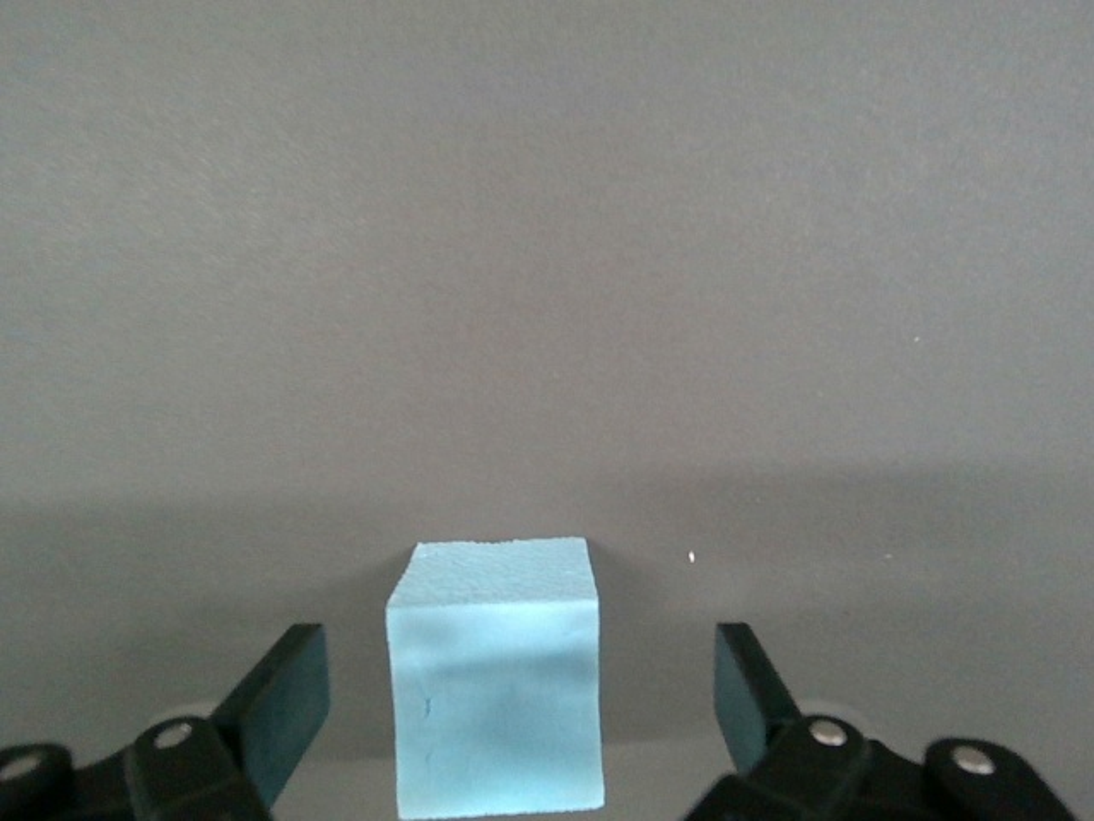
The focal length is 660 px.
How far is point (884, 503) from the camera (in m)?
0.25
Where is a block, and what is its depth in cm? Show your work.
Location: (491, 623)
Endpoints: (393, 683), (598, 671)
Size in pixels = √((598 − 393)² + (683 − 671)²) = 205 px
Physical size ≈ 5.5 cm
Distance = focal length × physical size ÷ size in pixels = 660 × 5.5 ÷ 205 = 17.7 cm
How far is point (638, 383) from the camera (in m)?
0.24
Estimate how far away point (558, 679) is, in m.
0.18
